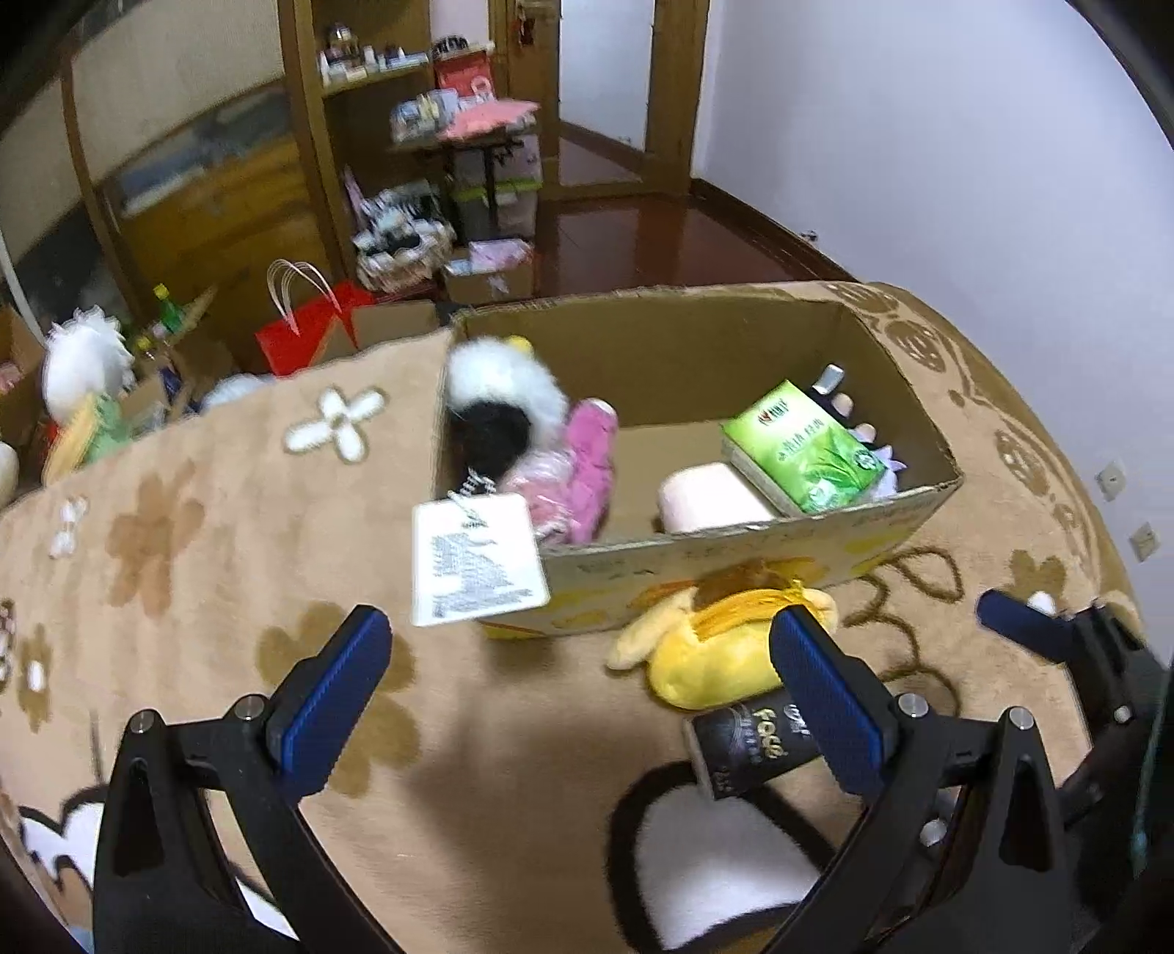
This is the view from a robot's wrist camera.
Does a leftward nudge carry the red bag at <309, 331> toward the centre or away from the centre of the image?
away from the centre
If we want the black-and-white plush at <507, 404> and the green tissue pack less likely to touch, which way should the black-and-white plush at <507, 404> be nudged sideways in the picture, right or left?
left
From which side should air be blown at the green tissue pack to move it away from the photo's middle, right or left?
left
